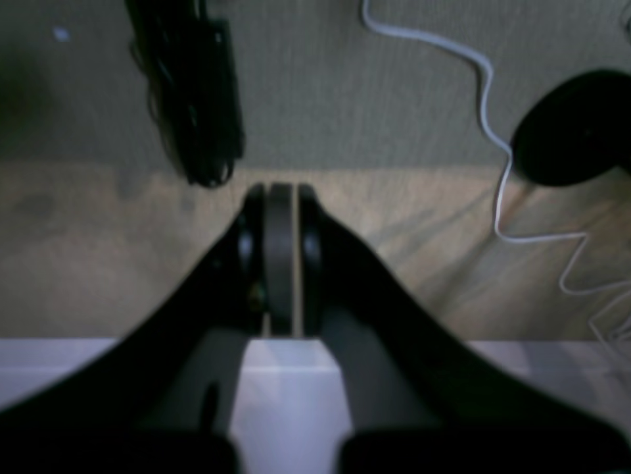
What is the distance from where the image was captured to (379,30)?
20.4 cm

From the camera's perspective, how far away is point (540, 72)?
23.2 centimetres

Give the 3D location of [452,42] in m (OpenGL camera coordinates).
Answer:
(0.079, 0.113, -0.215)

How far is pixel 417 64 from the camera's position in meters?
0.220

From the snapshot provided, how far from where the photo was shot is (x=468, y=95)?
0.238 m

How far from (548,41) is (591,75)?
42 millimetres

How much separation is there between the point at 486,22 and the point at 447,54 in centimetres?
2.5

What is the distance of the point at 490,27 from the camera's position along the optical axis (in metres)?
0.212

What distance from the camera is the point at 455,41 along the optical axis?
214mm

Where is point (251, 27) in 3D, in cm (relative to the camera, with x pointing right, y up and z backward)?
(-3.5, 11.4, -19.4)

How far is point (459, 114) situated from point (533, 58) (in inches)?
1.95

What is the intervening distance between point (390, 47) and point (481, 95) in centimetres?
7.1

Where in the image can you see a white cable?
(486, 128)

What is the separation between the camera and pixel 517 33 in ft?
0.707

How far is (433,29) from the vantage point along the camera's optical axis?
20.9cm
